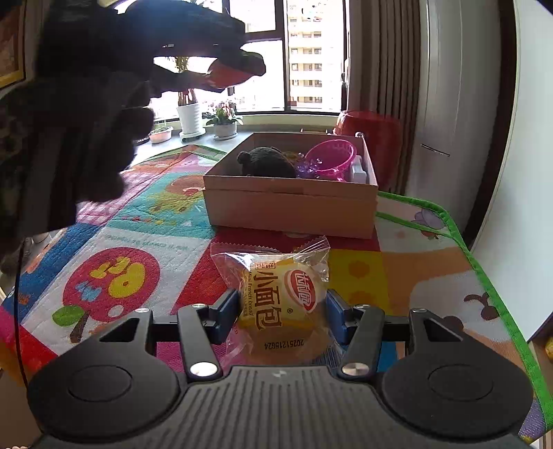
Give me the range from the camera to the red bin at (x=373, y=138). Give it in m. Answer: Roughly 0.796 m.
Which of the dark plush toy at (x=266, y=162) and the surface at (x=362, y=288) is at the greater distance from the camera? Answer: The dark plush toy at (x=266, y=162) lies farther out.
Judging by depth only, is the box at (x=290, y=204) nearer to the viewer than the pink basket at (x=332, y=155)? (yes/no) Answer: yes
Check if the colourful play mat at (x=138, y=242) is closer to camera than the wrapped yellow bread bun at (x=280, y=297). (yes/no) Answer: no
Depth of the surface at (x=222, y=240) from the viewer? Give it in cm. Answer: 29.2 cm.
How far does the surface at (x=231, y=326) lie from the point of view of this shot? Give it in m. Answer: The camera is 0.112 m from the surface at (x=231, y=326).
